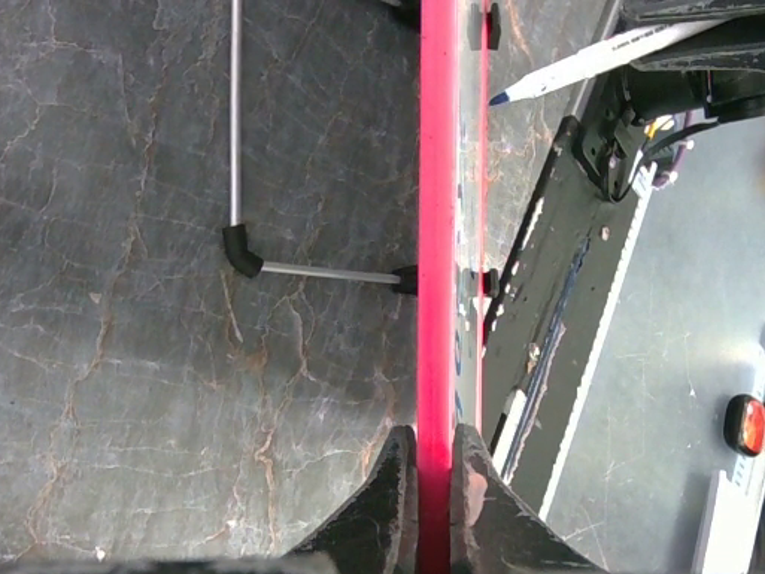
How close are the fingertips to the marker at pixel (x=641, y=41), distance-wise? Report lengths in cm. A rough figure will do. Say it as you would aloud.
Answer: sixteen centimetres
